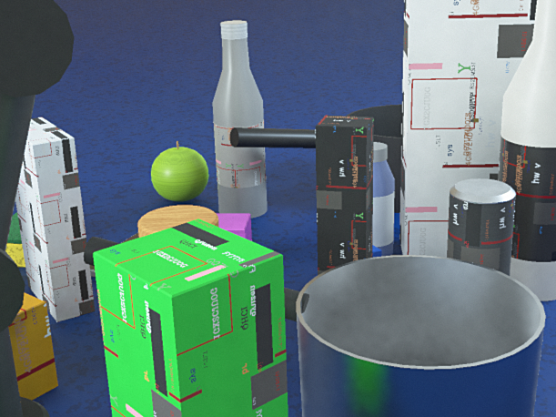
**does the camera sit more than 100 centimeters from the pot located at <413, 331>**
No

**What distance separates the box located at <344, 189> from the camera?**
It's roughly 70.6 centimeters from the lens.

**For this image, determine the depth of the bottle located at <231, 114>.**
The depth is 96.2 centimeters.

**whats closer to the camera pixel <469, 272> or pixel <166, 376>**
Pixel <166, 376> sits closer.

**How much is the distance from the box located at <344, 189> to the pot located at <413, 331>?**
I get 13.1 centimeters.

